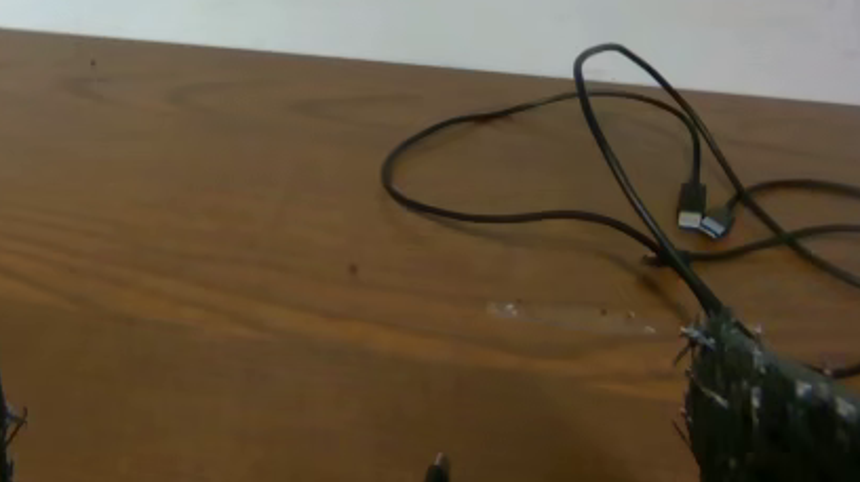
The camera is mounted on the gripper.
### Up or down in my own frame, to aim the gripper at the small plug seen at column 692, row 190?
down

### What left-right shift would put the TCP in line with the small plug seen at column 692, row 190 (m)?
right: 0.233

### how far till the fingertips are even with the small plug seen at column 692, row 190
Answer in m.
0.327

